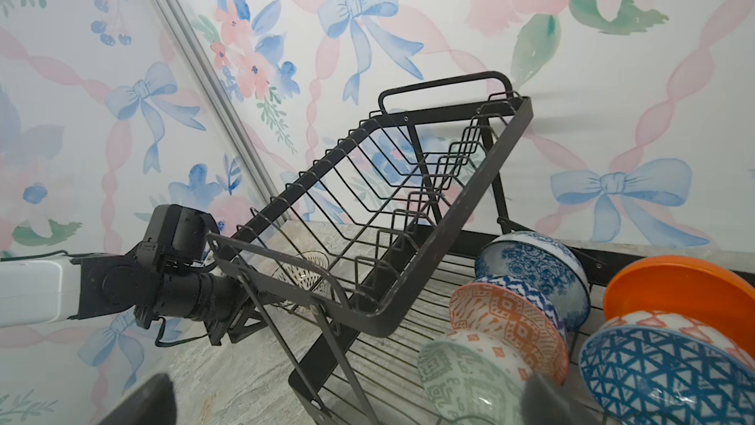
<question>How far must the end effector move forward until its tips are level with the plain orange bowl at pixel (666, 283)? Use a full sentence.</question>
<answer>To be level with the plain orange bowl at pixel (666, 283), the gripper must still advance 18.8 centimeters.</answer>
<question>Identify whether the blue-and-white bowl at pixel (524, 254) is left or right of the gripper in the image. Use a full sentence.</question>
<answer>Relative to the gripper, the blue-and-white bowl at pixel (524, 254) is on the right.</answer>
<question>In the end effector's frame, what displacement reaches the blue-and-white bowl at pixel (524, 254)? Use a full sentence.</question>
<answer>Move the gripper 18.8 centimeters right, 14.5 centimeters down and 24.9 centimeters forward.</answer>
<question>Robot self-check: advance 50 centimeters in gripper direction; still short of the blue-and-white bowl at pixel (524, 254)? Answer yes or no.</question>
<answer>no</answer>
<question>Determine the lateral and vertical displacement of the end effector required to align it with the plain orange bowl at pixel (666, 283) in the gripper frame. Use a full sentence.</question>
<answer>It's 28.5 centimeters right and 13.1 centimeters down in the gripper's frame.</answer>
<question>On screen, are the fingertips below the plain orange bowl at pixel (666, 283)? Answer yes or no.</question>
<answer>Yes.</answer>
